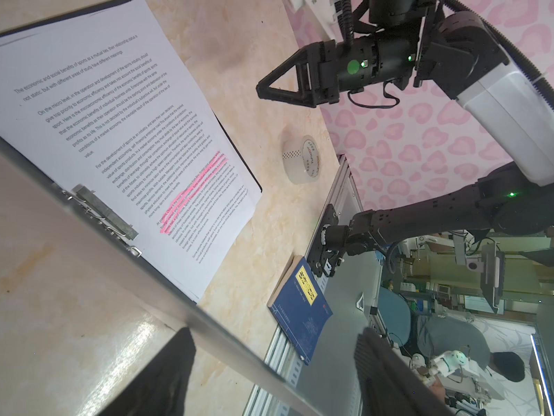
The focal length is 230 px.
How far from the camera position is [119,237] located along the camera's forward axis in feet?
0.823

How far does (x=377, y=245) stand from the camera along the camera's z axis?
52.0 centimetres

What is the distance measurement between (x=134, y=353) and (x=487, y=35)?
0.493 meters

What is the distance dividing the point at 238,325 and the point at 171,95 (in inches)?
13.15

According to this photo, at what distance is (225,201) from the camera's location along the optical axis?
1.218 feet

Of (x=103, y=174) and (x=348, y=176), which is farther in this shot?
(x=348, y=176)

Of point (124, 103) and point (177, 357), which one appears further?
point (124, 103)

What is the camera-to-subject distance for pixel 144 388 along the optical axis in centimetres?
6.4

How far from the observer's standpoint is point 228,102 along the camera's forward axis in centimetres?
39.6

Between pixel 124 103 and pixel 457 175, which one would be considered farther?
pixel 457 175

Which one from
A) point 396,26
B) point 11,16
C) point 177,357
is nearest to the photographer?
point 177,357

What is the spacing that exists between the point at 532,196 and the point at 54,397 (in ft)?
1.907

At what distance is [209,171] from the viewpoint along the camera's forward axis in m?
0.352

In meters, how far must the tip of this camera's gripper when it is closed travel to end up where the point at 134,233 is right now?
0.232

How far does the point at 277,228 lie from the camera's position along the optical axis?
0.482 meters

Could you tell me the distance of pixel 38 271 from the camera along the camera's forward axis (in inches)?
7.88

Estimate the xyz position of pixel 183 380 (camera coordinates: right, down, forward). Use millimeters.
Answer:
(-34, 58, 84)

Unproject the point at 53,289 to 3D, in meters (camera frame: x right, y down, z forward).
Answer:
(-0.200, 0.068, 0.207)

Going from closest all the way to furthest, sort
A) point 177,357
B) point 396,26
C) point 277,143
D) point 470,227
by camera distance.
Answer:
point 177,357 → point 396,26 → point 470,227 → point 277,143

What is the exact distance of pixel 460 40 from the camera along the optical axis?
0.254m

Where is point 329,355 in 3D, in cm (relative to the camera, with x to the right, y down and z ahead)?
(13.7, 36.0, 61.0)

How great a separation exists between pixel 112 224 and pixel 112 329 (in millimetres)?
101

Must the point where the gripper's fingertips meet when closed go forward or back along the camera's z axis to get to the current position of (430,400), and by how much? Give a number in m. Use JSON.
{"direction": "back", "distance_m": 0.035}

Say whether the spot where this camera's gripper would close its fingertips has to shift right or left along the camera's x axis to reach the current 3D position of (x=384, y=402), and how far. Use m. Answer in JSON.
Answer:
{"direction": "right", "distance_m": 0.036}

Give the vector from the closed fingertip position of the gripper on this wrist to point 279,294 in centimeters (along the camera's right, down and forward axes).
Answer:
(0.6, 10.6, 35.8)

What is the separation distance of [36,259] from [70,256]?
22mm

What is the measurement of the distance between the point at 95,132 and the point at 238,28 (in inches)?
12.80
